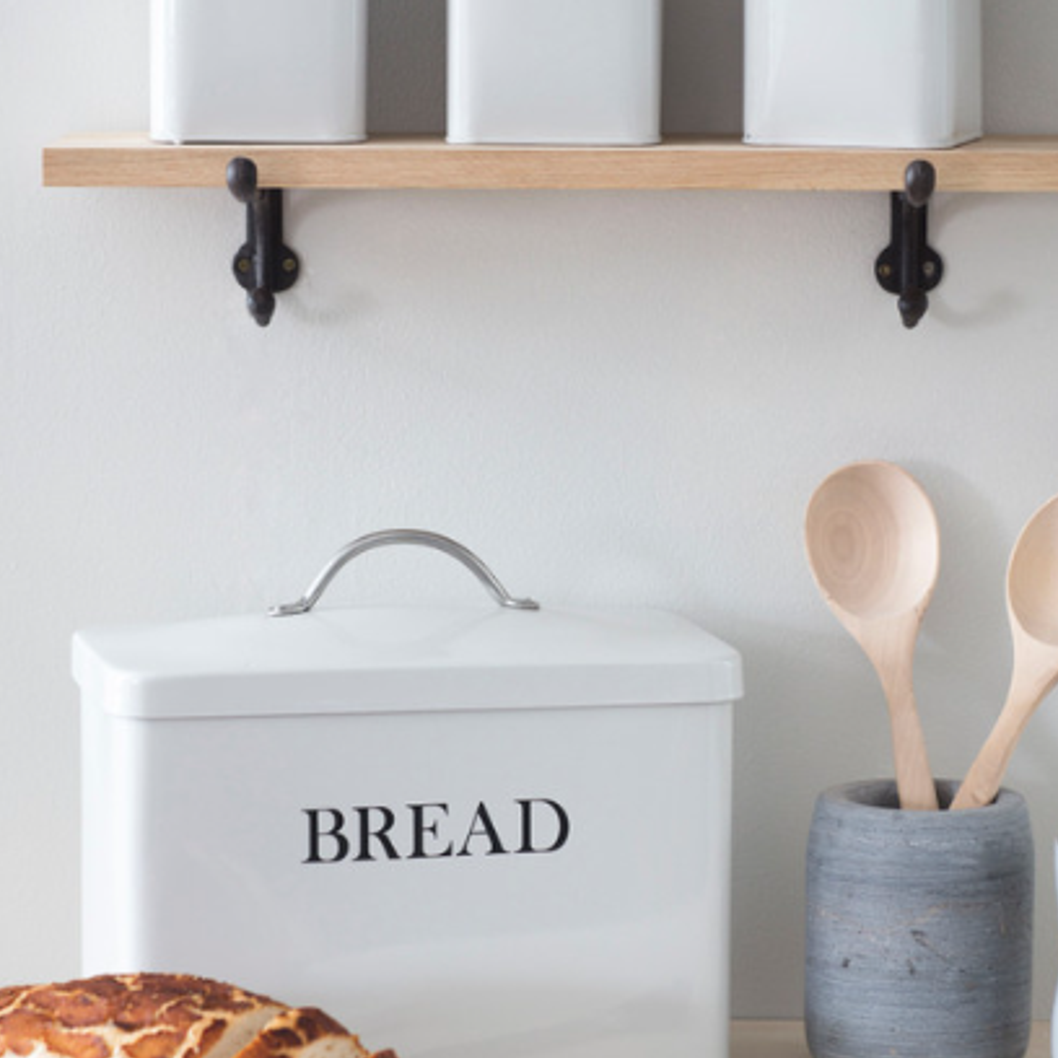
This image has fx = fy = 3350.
Depth estimate for the wooden spoon near column 880, row 592, please.

From where the picture was taken, the wooden spoon near column 880, row 592 is about 1.80 metres away.

Tell me the distance from the camera to the white bread bin near column 426, row 831.

The white bread bin near column 426, row 831 sits 1.66 metres from the camera.

How far into the scene is the bread bin lid near column 400, row 654, counting from the camera?

Measured from the camera, the bread bin lid near column 400, row 654 is 1.67 metres away.

camera to the grey ceramic utensil pot distance pls

The estimated depth of the grey ceramic utensil pot from the camera is 1.68 metres.

How far apart are the white bread bin near column 426, row 831 and the grey ceramic utensil pot near column 916, row 940 in real space, point to point?

distance from the white bread bin near column 426, row 831 to the grey ceramic utensil pot near column 916, row 940 is roughly 0.25 metres

